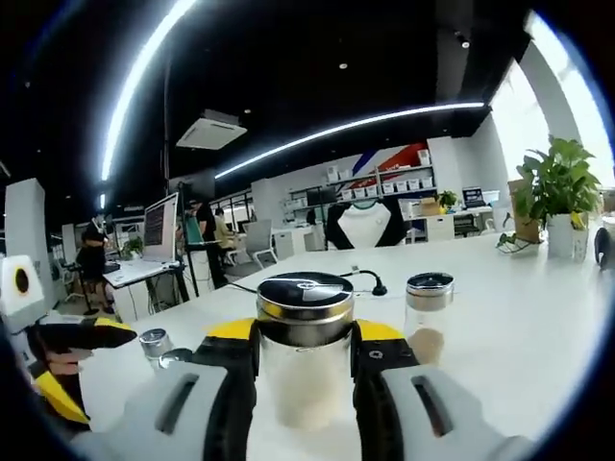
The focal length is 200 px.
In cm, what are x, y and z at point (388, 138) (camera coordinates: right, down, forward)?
(214.8, -233.5, 451.2)

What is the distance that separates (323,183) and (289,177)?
1039 millimetres

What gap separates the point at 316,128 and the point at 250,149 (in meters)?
1.563

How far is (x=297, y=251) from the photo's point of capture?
351.7cm

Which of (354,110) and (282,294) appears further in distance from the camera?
(354,110)

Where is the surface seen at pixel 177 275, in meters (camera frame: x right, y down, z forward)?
(-0.531, 0.189, 0.708)

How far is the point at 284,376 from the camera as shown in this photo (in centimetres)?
9.2

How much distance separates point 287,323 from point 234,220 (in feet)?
18.995

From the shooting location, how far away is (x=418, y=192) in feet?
13.568

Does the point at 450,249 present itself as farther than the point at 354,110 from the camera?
No

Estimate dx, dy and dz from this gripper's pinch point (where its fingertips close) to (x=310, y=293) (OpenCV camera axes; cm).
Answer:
(-0.8, -2.3, -2.8)

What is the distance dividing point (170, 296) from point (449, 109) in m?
5.793

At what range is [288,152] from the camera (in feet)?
16.559

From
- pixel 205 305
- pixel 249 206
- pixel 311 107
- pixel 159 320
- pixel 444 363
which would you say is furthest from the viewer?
pixel 249 206

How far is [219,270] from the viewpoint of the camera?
2049mm

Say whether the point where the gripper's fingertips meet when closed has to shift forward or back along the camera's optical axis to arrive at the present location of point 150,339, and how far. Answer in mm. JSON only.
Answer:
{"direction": "forward", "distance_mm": 39}

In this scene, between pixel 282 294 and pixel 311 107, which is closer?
pixel 282 294

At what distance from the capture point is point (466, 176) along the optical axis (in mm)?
3464

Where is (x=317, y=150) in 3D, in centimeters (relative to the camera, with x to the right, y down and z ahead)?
(33.4, -210.6, 508.0)

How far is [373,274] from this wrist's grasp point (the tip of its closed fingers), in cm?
35.0

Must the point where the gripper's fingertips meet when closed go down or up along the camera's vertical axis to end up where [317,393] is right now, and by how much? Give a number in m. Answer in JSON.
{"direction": "down", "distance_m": 0.041}

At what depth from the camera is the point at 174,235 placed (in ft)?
1.897

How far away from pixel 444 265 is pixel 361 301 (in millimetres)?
321

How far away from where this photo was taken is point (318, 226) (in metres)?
4.349

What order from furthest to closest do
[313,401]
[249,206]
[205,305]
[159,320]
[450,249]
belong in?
[249,206], [450,249], [205,305], [159,320], [313,401]

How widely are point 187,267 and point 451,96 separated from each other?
4.690 meters

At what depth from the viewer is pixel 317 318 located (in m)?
0.087
